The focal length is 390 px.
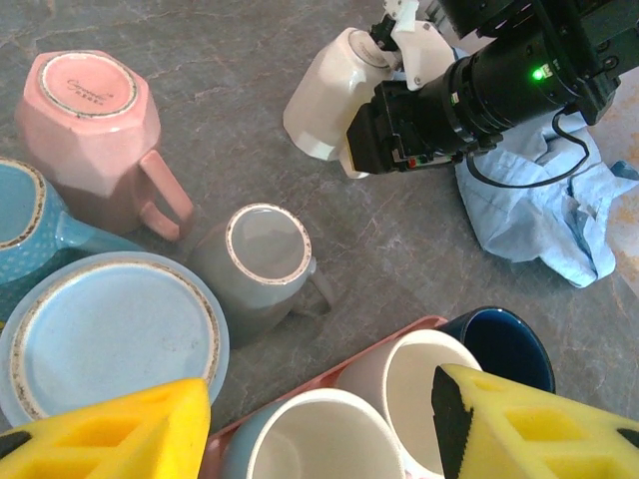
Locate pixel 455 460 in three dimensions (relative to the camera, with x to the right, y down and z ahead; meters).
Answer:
(0.028, 0.044, 0.078)

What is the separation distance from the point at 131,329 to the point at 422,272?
0.969 feet

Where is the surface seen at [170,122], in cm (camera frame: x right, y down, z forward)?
(-13.3, -10.9, 35.9)

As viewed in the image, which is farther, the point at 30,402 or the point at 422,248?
the point at 422,248

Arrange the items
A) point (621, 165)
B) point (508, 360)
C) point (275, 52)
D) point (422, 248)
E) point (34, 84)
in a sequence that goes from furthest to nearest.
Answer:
point (621, 165), point (275, 52), point (422, 248), point (508, 360), point (34, 84)

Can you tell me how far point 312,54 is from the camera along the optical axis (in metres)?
0.495

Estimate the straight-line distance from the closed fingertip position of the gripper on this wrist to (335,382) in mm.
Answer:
209

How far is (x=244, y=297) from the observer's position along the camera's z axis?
22.2 centimetres

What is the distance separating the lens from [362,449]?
0.697 ft

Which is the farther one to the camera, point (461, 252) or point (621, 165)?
point (621, 165)

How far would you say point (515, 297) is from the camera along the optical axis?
0.452 meters

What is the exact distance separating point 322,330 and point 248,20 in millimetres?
380

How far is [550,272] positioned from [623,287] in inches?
6.03

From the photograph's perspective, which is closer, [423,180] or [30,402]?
[30,402]

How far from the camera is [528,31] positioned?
219 mm

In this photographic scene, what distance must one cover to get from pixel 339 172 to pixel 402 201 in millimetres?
81

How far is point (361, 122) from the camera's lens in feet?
1.082

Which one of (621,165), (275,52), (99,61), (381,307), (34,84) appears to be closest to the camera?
(34,84)

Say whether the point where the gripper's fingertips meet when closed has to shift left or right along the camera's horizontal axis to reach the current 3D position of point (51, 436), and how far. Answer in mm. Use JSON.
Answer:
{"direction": "left", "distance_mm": 45}

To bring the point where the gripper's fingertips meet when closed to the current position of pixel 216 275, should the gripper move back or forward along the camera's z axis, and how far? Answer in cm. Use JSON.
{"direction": "forward", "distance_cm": 12.7}

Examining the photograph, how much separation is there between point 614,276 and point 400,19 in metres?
0.502

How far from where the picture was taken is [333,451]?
0.235 m

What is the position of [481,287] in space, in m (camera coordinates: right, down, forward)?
(0.186, 0.053, 0.436)

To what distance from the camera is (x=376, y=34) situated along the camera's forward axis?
318 mm

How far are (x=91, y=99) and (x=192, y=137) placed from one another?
0.152 m

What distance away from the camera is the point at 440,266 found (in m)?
0.423

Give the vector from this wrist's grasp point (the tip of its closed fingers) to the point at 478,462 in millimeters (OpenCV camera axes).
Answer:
(27, 3, -27)
